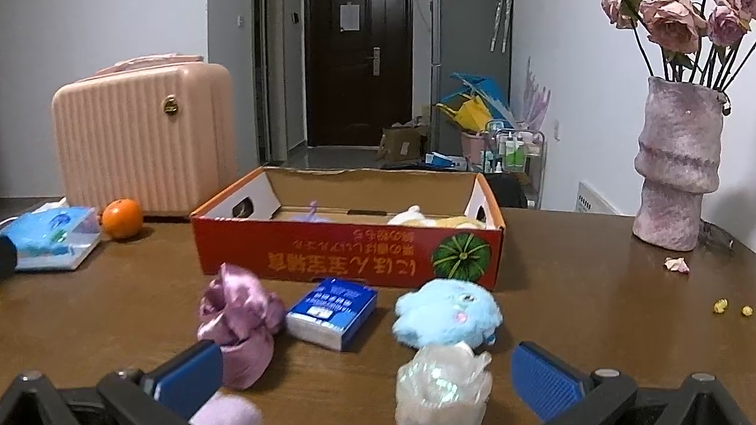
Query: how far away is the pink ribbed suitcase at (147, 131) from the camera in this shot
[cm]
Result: 58.6 centimeters
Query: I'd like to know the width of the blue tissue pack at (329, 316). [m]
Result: 0.059 meters
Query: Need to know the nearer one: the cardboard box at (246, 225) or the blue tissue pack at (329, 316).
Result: the blue tissue pack
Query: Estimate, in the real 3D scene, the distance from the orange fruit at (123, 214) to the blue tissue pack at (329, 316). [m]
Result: 0.393 meters
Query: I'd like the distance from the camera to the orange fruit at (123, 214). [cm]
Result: 56.8 centimeters
